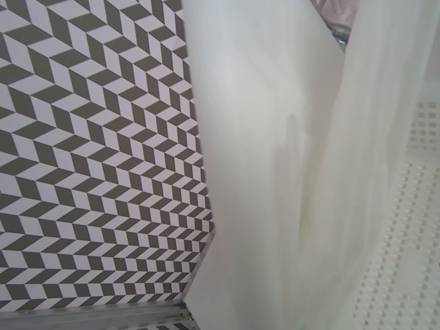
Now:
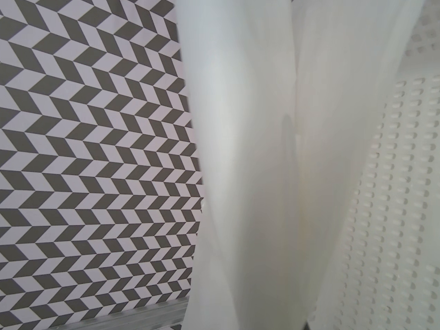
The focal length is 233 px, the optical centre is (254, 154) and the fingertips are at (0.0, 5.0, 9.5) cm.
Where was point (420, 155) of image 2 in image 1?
[402, 214]
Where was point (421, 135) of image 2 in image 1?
[405, 201]
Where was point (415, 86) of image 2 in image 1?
[405, 167]
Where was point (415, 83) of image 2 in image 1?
[405, 165]
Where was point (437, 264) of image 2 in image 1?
[404, 292]
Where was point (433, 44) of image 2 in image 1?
[418, 144]
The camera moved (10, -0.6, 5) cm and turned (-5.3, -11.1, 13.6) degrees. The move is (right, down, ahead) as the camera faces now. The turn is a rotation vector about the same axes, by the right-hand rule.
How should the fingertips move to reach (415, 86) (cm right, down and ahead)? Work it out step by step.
Match in image 1: (405, 167)
Lens distortion: small
Corrected for the turn = (405, 167) rotated by (5.3, 11.1, -13.6) degrees = (476, 98)
Disparity in x = 476 - 415 = 61 px
Pixels from centre = 476 - 254 = 222 px
Depth = (focal length * move right - pixels from centre * move ahead) / disparity = (233 * 10 - 222 * 5) / 61 = (2330 - 1110) / 61 = 1220 / 61 = 20.0 cm
Right of the camera ≈ 13.8 cm
Down from the camera ≈ -5.5 cm
Offset = (right, down, depth) - fingertips = (13.8, -5.5, 20.0) - (0.0, 5.0, 9.5) = (13.8, -10.5, 10.5) cm
Would closing now pinch that exact spot? no
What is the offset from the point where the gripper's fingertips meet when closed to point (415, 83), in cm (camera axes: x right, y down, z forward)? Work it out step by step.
Match in image 1: (405, 165)
Lens distortion: small
Corrected for the turn = (405, 165) rotated by (5.3, 11.1, -13.6) degrees = (476, 95)
Disparity in x = 476 - 415 = 61 px
Pixels from centre = 476 - 254 = 222 px
Depth = (focal length * move right - pixels from centre * move ahead) / disparity = (233 * 10 - 222 * 5) / 61 = (2330 - 1110) / 61 = 1220 / 61 = 20.0 cm
Right of the camera ≈ 13.8 cm
Down from the camera ≈ -5.8 cm
Offset = (right, down, depth) - fingertips = (13.8, -5.8, 20.0) - (0.0, 5.0, 9.5) = (13.8, -10.8, 10.5) cm
Would closing now pinch that exact spot? no
